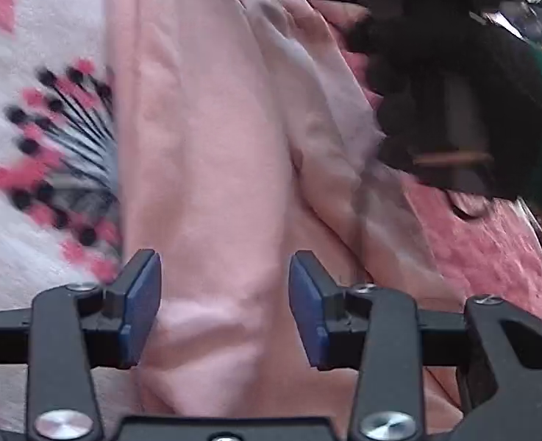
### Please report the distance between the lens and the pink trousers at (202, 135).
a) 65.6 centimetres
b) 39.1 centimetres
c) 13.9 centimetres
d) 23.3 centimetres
d

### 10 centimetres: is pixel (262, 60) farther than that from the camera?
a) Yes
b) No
a

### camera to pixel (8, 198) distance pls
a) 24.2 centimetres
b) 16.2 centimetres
b

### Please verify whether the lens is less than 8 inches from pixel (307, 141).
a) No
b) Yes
a

